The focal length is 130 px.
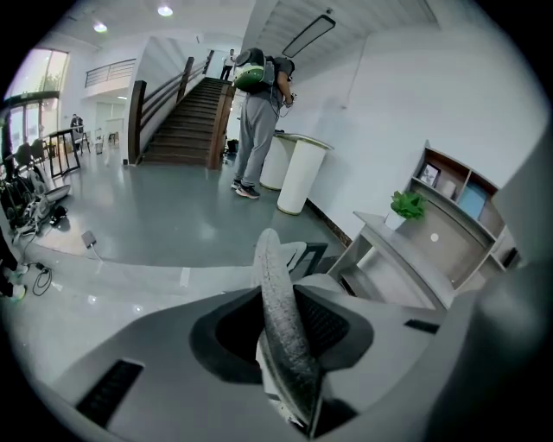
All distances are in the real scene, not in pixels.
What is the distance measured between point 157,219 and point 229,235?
51.8cm

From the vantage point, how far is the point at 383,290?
72.7 cm

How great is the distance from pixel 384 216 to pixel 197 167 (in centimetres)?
240.3

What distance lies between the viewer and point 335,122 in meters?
1.19

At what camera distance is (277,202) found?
53.87 inches

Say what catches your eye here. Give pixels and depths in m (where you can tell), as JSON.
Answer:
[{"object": "white round stand", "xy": [298, 173], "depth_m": 1.108}, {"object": "backpack", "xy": [251, 74]}, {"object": "staircase", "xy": [186, 120], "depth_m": 1.982}, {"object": "thin backrest", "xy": [278, 293], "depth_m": 0.098}, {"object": "green plant", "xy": [406, 205]}]

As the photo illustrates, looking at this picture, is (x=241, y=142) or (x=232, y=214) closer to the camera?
(x=232, y=214)

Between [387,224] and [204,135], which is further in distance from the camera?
[204,135]

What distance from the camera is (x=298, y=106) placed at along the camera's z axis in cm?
185.5

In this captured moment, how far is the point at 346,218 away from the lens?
1.12m

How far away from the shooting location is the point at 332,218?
1.28 metres

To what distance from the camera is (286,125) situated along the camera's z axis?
2.23 metres

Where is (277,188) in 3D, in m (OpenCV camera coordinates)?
(0.014, -0.463, 1.806)

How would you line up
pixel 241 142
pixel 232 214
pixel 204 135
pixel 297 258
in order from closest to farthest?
pixel 297 258
pixel 232 214
pixel 241 142
pixel 204 135

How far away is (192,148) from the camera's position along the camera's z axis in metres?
1.87

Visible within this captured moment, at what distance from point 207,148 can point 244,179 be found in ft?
4.66

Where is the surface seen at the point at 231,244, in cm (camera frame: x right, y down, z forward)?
(-27.4, 14.1, 75.3)

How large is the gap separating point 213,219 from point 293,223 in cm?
67.6
